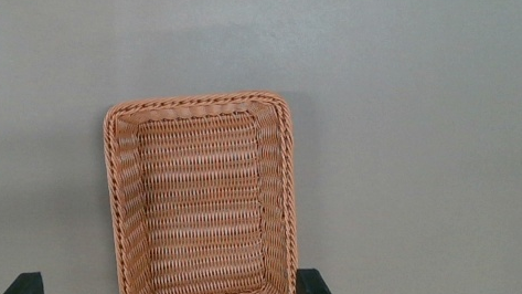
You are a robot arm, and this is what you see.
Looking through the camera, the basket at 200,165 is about 61.2 cm away.
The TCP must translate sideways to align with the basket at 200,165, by 1.7 cm right.
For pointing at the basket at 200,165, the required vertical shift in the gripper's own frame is down.
